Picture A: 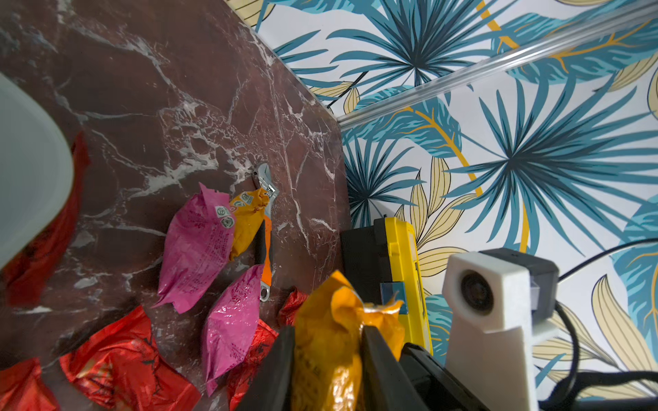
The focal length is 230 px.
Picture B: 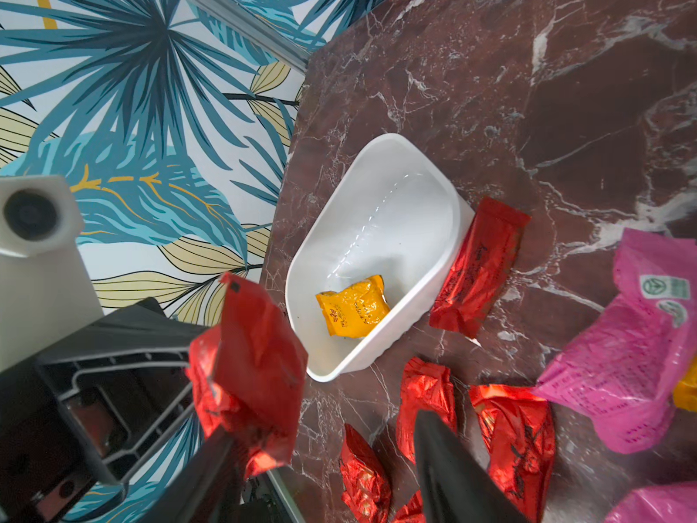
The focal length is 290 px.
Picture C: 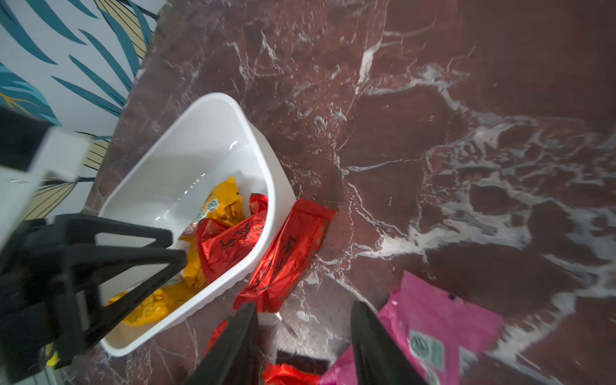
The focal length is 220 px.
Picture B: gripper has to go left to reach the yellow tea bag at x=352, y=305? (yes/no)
no

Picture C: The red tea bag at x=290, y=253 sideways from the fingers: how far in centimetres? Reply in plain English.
Just about 1.1 cm left.

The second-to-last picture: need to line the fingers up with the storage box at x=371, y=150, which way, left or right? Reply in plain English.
right

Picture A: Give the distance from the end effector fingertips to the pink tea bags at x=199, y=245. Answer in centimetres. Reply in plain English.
It measures 18.8 cm.

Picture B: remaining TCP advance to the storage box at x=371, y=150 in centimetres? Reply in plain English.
Around 27.0 cm forward.

